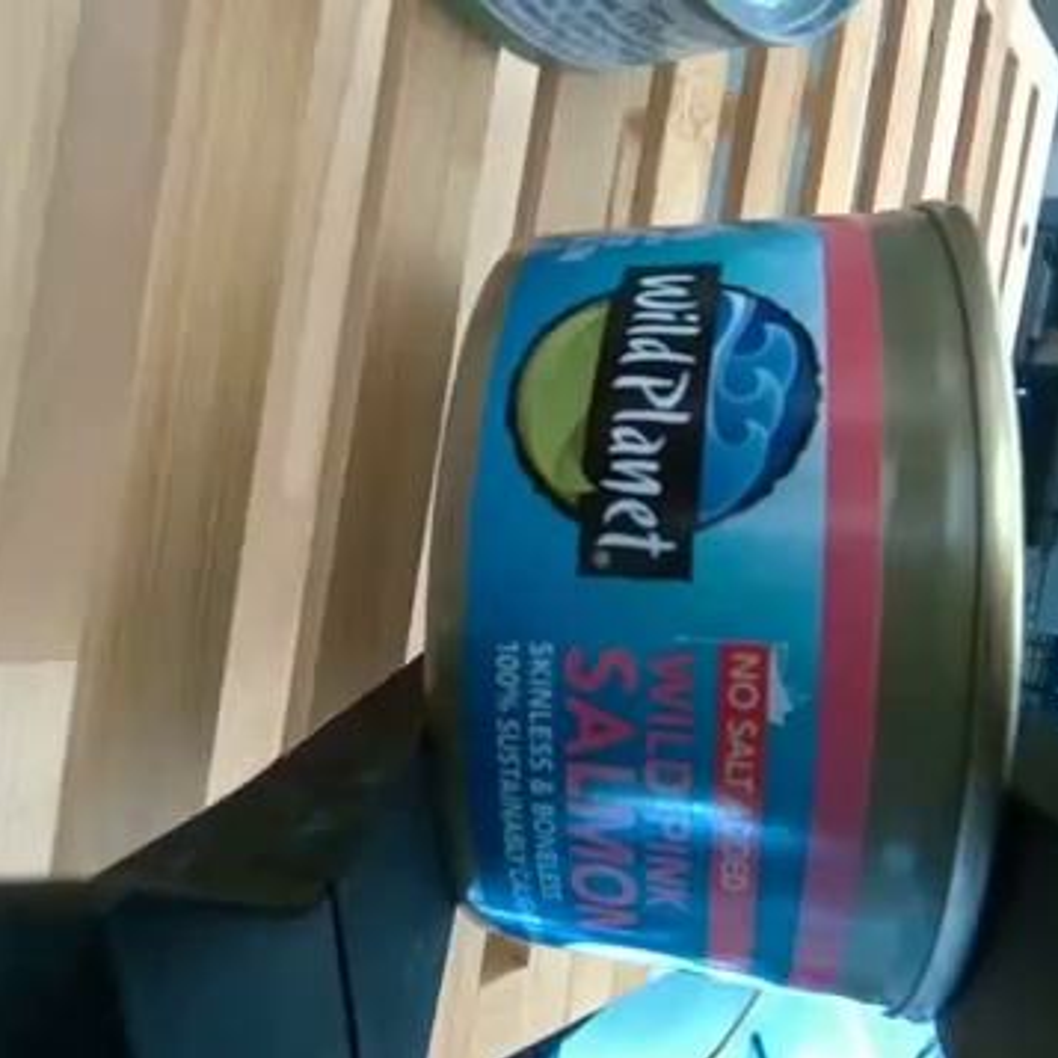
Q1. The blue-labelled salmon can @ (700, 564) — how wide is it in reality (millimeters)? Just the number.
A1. 44

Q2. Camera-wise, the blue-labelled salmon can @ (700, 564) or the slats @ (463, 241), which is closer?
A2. blue-labelled salmon can

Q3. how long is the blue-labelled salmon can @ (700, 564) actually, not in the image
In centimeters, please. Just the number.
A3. 6.3

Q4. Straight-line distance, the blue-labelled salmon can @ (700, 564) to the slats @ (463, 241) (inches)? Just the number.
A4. 3.0

